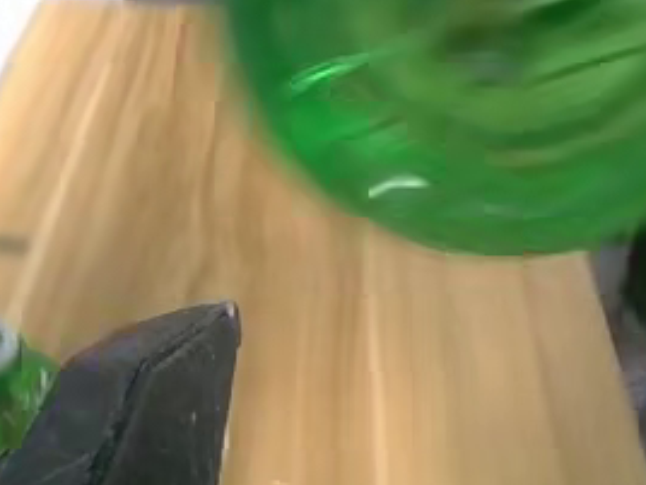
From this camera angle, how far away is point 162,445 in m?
0.079

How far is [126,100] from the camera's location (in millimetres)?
506

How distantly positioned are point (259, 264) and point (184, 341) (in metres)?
0.320

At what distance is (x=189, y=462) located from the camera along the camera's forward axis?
0.084 metres

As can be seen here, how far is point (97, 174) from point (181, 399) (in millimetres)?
385

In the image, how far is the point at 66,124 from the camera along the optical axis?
488mm

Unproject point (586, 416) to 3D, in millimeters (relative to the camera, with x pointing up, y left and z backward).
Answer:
(-64, -98, -349)

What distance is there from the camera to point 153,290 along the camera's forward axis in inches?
15.64

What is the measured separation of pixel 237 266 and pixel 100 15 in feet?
0.783

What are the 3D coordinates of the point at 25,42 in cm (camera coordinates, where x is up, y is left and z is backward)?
(11.0, 16.2, -54.9)

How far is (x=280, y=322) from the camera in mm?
385

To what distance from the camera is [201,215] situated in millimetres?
434

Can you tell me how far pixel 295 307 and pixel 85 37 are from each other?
0.812 feet

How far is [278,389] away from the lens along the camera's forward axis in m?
0.358

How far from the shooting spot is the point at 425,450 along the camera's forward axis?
0.337 meters

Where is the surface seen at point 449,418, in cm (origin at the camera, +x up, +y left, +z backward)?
(-6.4, -4.6, -34.8)
